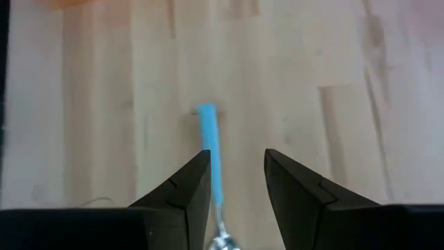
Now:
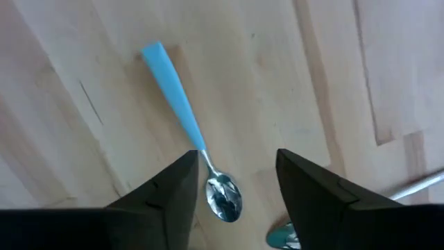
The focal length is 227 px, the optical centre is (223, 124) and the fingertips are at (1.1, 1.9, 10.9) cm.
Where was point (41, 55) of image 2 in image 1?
[130, 93]
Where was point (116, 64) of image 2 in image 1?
[176, 113]
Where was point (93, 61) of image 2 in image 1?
[161, 107]
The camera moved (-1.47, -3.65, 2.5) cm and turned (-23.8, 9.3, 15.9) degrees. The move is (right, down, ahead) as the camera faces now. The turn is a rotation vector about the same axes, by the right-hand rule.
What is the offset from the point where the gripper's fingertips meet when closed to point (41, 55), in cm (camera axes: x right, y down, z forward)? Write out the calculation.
Same point in image 1: (130, 93)
Lens distortion: small
Corrected for the turn = (130, 93) rotated by (23.8, -9.3, -15.9) degrees = (45, 19)
Shift in y = 19 - 55 = -36 px
Pixels from centre = 19 - 124 = -105 px
Depth = (focal length * move down - pixels from centre * move ahead) / shift = (227 * (-3.65) - (-105) * 2.5) / (-36) = (-828.55 - (-262.5)) / (-36) = -566.05 / (-36) = 15.7 cm
Right of the camera ~ -12.8 cm
Down from the camera ~ -4.9 cm
Offset = (right, down, depth) - fingertips = (-12.8, -4.9, 15.7) - (1.1, 1.9, 10.9) = (-13.9, -6.8, 4.8) cm
Between the fingers? no
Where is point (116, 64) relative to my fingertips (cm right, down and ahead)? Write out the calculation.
Same point in image 1: (176, 113)
Lens distortion: small
Corrected for the turn = (176, 113) rotated by (23.8, -9.3, -15.9) degrees = (113, 30)
Shift in y = 30 - 64 = -34 px
Pixels from centre = 30 - 124 = -94 px
Depth = (focal length * move down - pixels from centre * move ahead) / shift = (227 * (-3.65) - (-94) * 2.5) / (-34) = (-828.55 - (-235)) / (-34) = -593.55 / (-34) = 17.5 cm
Right of the camera = (x - centre x) * depth / focal length = (116 - 223) * 17.5 / 227 = -8.2 cm
Down from the camera = (y - centre y) * depth / focal length = (64 - 124) * 17.5 / 227 = -4.6 cm
Offset = (right, down, depth) - fingertips = (-8.2, -4.6, 17.5) - (1.1, 1.9, 10.9) = (-9.3, -6.5, 6.6) cm
Between the fingers? no
